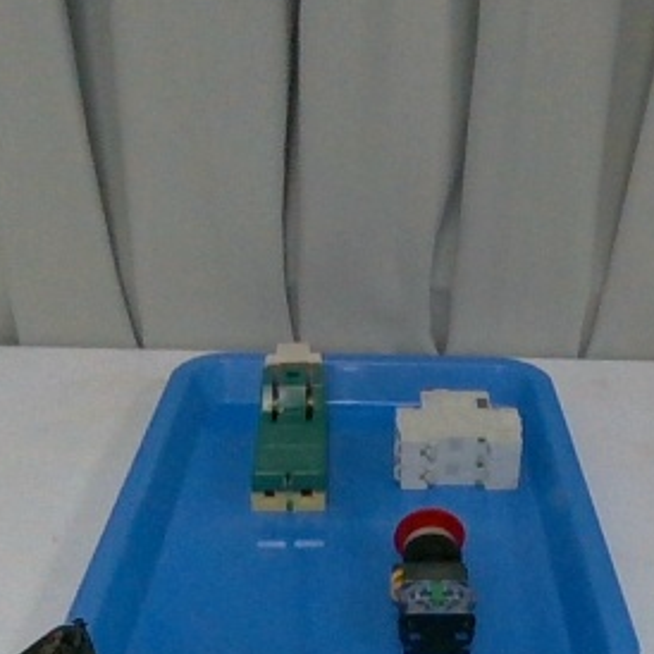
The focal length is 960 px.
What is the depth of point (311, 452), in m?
0.571
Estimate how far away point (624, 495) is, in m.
0.587
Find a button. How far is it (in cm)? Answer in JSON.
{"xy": [435, 585], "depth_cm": 46.1}
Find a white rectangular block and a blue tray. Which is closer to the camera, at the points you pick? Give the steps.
White rectangular block: pixel (454, 445), depth ≈ 57.8 cm
Blue tray: pixel (182, 600), depth ≈ 49.4 cm
Compare the depths: 49.4 < 57.8
Answer: blue tray
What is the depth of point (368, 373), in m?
0.684
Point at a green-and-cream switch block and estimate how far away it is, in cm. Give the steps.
Pixel: (294, 430)
Edges: (258, 428), (328, 428)
Apparent span = 328 - 258 = 70 px
Physical span ≈ 4.3 cm
Distance = focal length * physical span / apparent span = 960 * 4.3 / 70 = 59.0 cm
